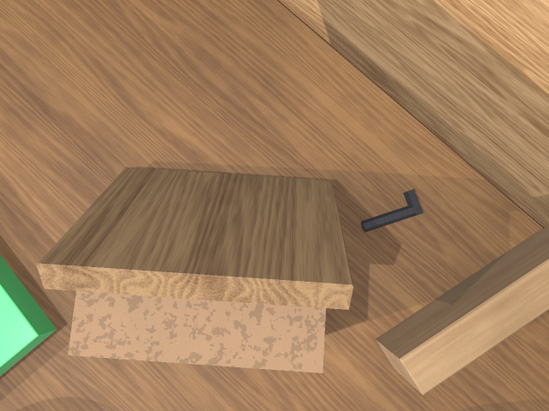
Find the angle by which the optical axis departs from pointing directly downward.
8°
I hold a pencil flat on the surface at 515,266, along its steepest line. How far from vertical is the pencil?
0°
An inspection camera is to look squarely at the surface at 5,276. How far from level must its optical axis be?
0°
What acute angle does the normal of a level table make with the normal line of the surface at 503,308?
0°
